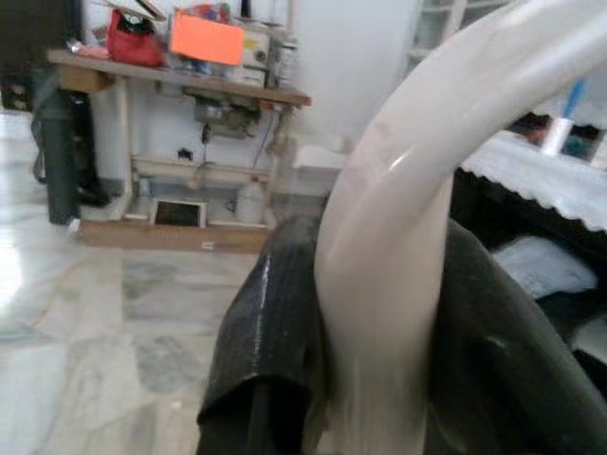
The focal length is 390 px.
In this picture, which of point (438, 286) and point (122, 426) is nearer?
point (438, 286)

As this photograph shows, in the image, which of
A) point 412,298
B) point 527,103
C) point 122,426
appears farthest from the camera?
point 122,426

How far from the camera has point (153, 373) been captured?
3.586ft

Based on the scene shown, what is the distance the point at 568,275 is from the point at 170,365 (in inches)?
42.59

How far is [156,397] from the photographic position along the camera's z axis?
3.370 feet

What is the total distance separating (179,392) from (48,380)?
13.41 inches

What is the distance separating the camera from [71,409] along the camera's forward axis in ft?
3.137

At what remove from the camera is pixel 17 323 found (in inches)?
46.14

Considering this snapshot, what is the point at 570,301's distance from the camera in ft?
2.845

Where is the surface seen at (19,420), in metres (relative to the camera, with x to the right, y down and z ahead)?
(-0.674, 0.471, 0.914)

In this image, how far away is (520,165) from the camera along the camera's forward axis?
102.8cm

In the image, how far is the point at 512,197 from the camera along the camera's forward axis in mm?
1058

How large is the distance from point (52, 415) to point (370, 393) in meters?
1.158

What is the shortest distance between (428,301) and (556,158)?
1075 millimetres

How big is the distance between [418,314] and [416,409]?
2.2 centimetres

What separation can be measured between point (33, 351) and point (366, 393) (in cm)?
133.2

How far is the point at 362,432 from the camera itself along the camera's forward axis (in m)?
0.069

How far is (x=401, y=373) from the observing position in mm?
66

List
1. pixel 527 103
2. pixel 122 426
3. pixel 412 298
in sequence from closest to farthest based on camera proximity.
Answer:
pixel 412 298 → pixel 527 103 → pixel 122 426

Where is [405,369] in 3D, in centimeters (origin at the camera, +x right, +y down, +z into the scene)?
(1.8, 2.6, 6.6)

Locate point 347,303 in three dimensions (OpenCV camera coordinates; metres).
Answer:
(0.007, 0.013, 0.062)

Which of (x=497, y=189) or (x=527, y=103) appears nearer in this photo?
(x=527, y=103)

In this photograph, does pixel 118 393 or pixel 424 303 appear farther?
pixel 118 393
